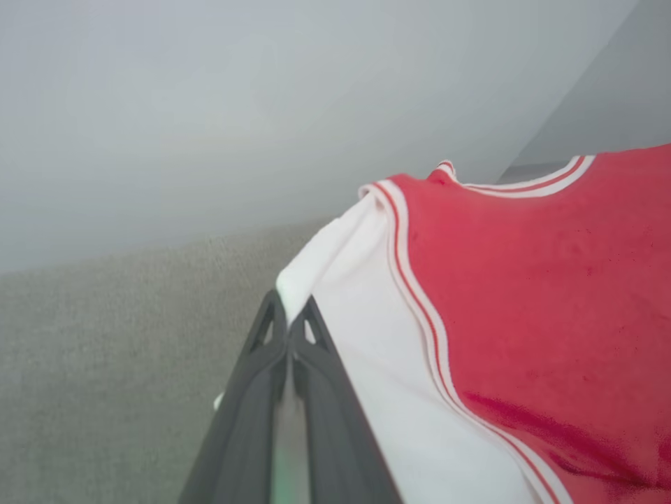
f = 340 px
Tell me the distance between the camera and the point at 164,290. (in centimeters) 21.5
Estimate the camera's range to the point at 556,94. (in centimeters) 50.0
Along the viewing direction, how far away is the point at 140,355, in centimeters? 18.9
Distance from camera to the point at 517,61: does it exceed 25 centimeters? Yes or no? yes
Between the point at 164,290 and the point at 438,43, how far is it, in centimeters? 37.1
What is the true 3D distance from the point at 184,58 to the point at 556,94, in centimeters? 49.1
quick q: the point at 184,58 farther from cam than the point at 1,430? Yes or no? yes
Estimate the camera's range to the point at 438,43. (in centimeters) 37.6
